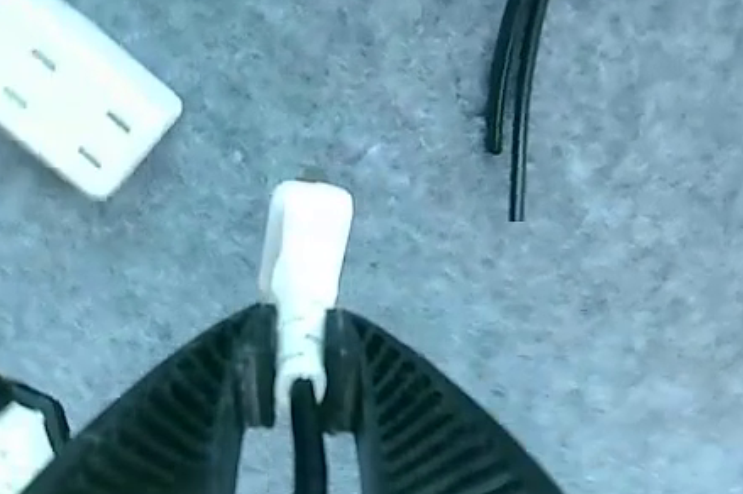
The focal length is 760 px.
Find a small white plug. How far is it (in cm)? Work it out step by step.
Location: (44, 75)
Edge pixels: (5, 131), (93, 26)
Apparent span = √((93 - 5)² + (131 - 26)²) = 137 px
True span ≈ 3.3 cm
Depth = focal length × true span / apparent span = 760 × 3.3 / 137 = 18.3 cm
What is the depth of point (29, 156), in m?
0.210
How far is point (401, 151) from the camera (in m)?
0.204
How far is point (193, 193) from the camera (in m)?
0.211
